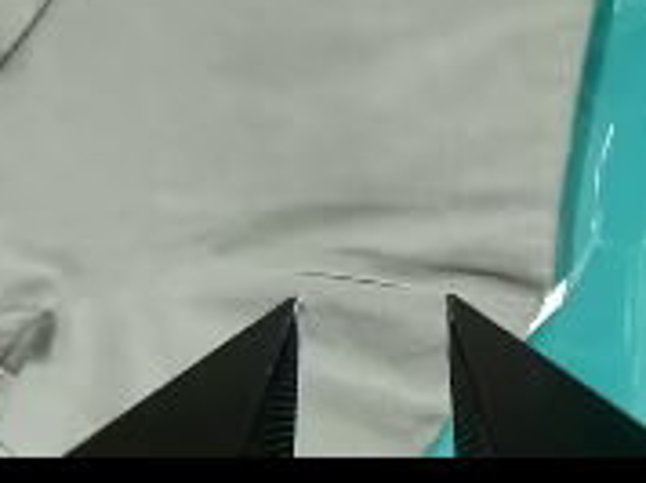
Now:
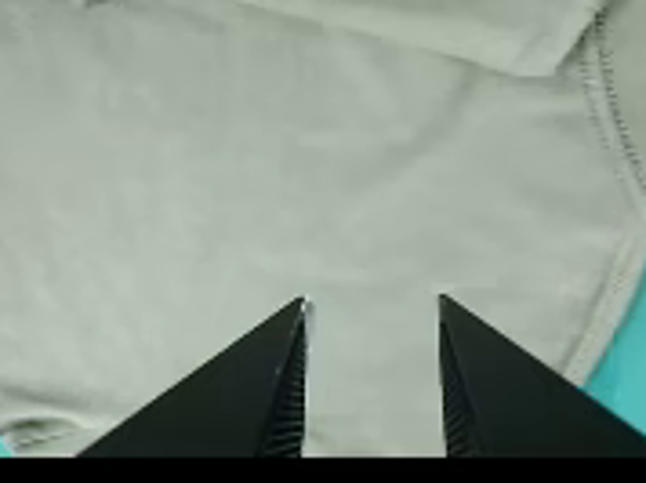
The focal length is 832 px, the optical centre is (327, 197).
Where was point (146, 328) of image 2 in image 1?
[88, 216]
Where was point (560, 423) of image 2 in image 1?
on the gripper
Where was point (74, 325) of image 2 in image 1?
[9, 224]
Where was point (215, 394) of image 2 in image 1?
on the gripper
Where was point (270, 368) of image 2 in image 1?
on the gripper
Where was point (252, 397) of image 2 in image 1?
on the gripper
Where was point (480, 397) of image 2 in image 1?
on the gripper
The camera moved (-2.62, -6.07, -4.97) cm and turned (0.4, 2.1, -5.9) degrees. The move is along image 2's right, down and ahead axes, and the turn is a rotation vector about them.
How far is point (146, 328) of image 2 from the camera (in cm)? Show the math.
Same point in image 1: (88, 216)
Lens distortion: small
With the camera's turn undone = (88, 216) rotated by (-0.4, -2.1, 5.9) degrees = (54, 196)
Shift in y = 196 - 328 = -132 px
Pixels from centre = 196 - 197 = -1 px
Depth = (focal length · move down - pixels from centre · move ahead) / shift = (832 · (-6.07) - (-1) · (-4.97)) / (-132) = (-5050.24 - 4.97) / (-132) = -5055.21 / (-132) = 38.3 cm
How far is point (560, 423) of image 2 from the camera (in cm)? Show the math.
Same point in image 1: it moves with the camera, so can't triangulate
Depth ≈ 11.0 cm
